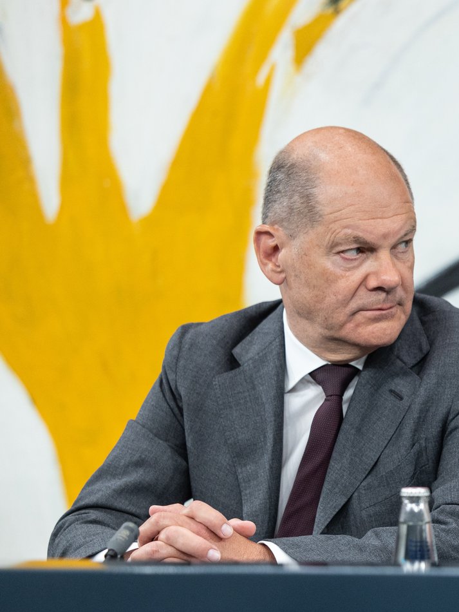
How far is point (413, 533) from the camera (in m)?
5.037
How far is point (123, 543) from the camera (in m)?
5.198
